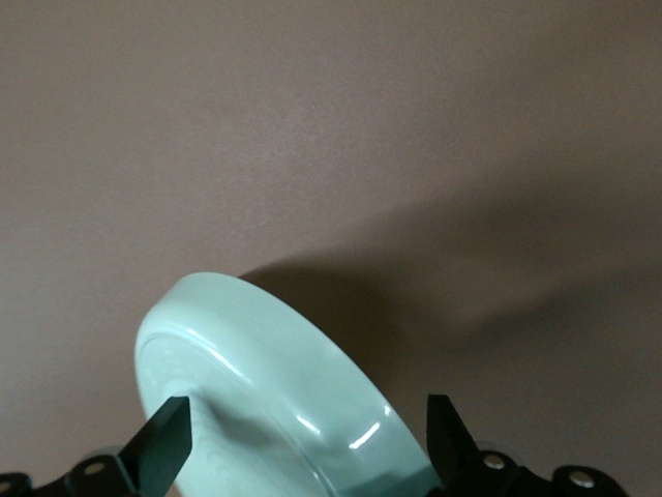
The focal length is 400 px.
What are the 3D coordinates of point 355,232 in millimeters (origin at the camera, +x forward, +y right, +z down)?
(209, 11, -11)

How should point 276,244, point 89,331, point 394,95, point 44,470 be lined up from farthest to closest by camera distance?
1. point 44,470
2. point 89,331
3. point 276,244
4. point 394,95

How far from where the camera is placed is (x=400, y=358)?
0.716 feet

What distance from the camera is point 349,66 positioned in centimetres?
19.5

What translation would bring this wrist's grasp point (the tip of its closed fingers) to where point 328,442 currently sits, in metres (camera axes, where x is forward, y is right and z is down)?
(-0.045, 0.009, -0.006)

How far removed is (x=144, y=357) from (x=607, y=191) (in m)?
0.221

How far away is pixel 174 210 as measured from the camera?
0.221 m

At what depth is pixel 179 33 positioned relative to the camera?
0.664 ft

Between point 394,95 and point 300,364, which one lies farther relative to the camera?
point 394,95

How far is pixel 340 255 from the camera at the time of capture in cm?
21.3

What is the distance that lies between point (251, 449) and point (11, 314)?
20.7 centimetres

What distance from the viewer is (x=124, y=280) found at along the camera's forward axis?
0.762 ft

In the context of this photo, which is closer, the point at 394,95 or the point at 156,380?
the point at 156,380

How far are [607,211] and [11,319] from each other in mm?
342

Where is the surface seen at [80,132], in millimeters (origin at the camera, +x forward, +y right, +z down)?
(219, -140, -67)

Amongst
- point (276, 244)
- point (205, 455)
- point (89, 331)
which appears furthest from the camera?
point (89, 331)

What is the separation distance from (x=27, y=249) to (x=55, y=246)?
1.9 cm

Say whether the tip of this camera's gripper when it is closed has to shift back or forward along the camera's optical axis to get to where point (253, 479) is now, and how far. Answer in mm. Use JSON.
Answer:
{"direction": "back", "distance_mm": 22}

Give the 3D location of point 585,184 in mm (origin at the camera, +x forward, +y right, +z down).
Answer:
(189, 120, -32)

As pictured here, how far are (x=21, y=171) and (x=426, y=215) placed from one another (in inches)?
9.05

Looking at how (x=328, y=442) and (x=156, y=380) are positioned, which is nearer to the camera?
(x=328, y=442)

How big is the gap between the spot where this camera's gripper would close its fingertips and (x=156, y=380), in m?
0.064

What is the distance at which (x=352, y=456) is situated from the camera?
0.390 ft

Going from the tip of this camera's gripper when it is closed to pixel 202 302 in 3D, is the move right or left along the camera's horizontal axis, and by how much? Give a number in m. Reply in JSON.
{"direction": "left", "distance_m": 0.037}

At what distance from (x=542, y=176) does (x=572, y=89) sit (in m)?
0.040

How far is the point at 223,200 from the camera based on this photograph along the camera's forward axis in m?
0.216

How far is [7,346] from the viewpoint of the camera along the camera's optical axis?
0.251 metres
